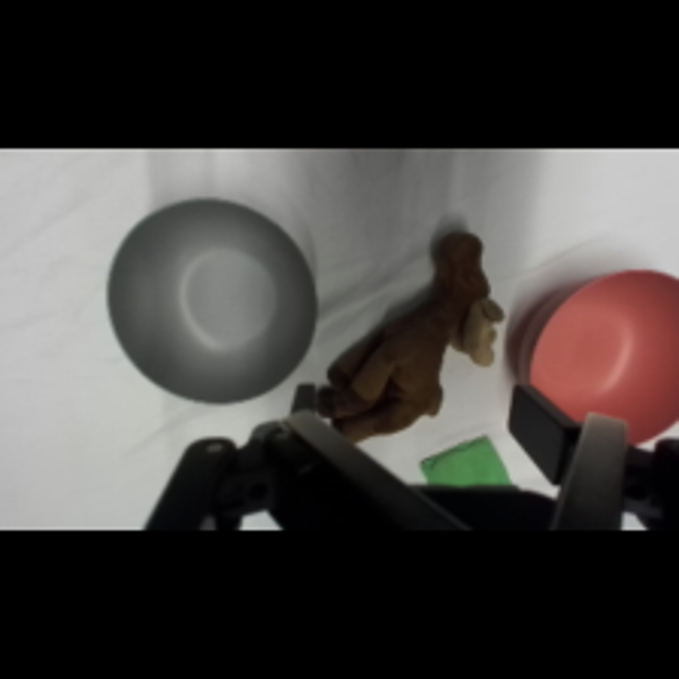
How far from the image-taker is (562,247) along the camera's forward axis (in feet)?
1.22

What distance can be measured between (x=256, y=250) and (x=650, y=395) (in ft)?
1.40

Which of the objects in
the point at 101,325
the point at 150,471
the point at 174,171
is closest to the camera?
the point at 174,171

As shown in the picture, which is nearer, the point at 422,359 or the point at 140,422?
the point at 422,359

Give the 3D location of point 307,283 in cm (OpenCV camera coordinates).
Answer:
(-3.1, -5.7, 34.1)

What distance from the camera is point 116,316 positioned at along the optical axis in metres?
0.32

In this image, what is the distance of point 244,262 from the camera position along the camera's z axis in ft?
1.18

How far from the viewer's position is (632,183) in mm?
361

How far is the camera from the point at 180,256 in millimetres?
351

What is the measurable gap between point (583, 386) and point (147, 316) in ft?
1.50

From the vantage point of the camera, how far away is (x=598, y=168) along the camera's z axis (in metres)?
0.36

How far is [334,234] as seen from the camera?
0.36 m

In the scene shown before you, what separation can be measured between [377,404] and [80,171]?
353 millimetres

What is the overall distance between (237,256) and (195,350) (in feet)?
0.34

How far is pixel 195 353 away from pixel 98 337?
10.0cm

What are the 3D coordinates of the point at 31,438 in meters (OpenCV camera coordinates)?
(-0.330, 0.101, 0.392)

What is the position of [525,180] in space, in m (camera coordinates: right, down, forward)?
(0.179, -0.159, 0.355)

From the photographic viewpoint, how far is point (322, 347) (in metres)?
0.38

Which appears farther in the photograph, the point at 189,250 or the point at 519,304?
the point at 519,304

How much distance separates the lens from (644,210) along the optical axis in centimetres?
36.8

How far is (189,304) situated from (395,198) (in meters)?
0.23

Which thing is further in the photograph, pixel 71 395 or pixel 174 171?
pixel 71 395

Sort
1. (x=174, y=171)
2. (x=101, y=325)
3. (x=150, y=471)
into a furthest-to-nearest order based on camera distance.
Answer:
1. (x=150, y=471)
2. (x=101, y=325)
3. (x=174, y=171)
